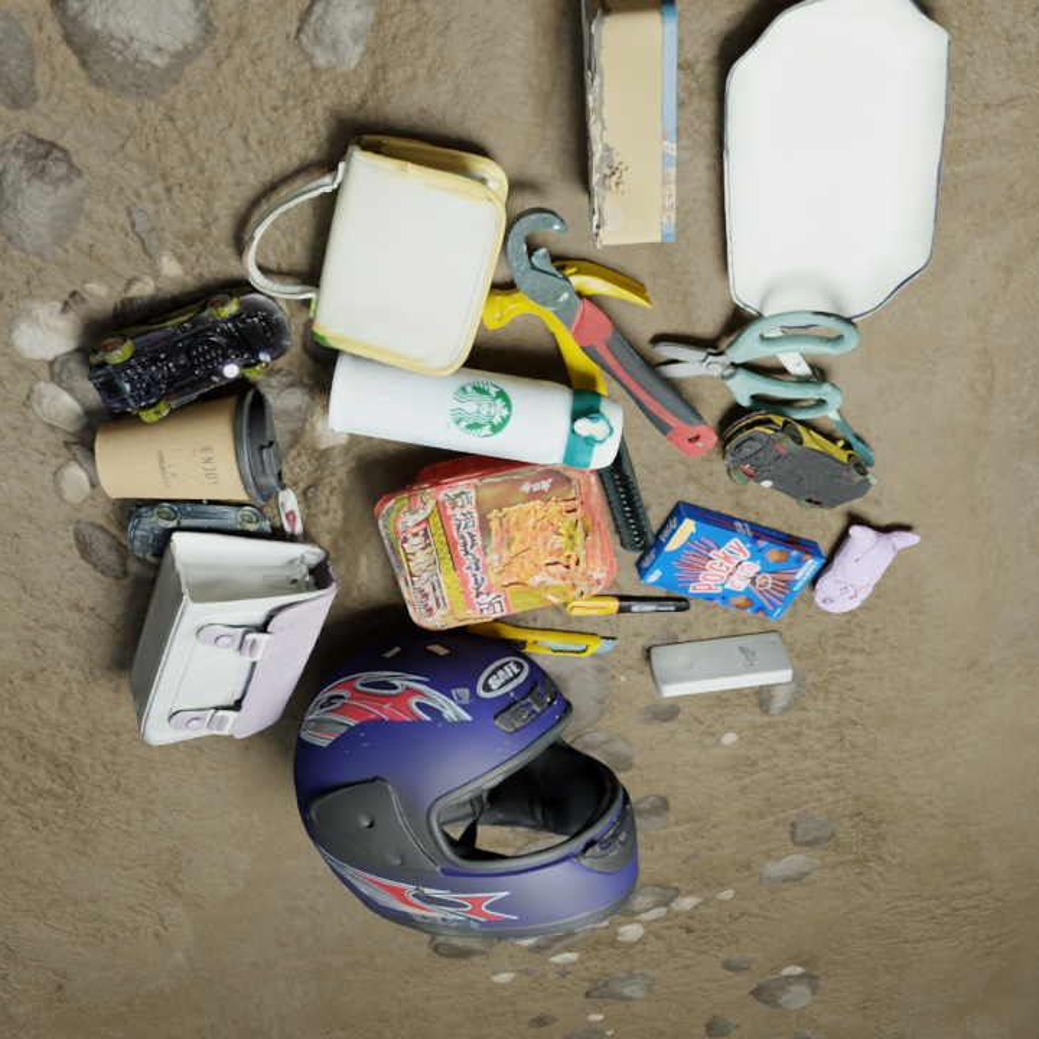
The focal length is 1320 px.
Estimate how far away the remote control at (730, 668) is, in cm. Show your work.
Edge pixels: (651, 673), (788, 656)
Actual span across the line of sight ≈ 13.6 cm
Apparent span = sqrt((788 - 651)^2 + (673 - 656)^2) = 138 px
Distance from the camera = focal length * actual span / apparent span = 1320 * 13.6 / 138 = 130.1 cm
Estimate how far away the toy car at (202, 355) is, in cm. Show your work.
Edge pixels: (97, 392), (284, 311)
Actual span across the line of sight ≈ 15.5 cm
Apparent span = sqrt((284 - 97)^2 + (392 - 311)^2) = 204 px
Distance from the camera = focal length * actual span / apparent span = 1320 * 15.5 / 204 = 100.3 cm
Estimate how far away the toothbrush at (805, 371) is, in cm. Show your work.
Edge pixels: (761, 333), (873, 464)
Actual span across the line of sight ≈ 14.8 cm
Apparent span = sqrt((873 - 761)^2 + (464 - 333)^2) = 172 px
Distance from the camera = focal length * actual span / apparent span = 1320 * 14.8 / 172 = 113.6 cm
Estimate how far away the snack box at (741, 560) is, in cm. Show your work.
Edge pixels: (654, 538), (808, 584)
Actual span across the line of sight ≈ 14.9 cm
Apparent span = sqrt((808 - 654)^2 + (584 - 538)^2) = 161 px
Distance from the camera = focal length * actual span / apparent span = 1320 * 14.9 / 161 = 122.2 cm
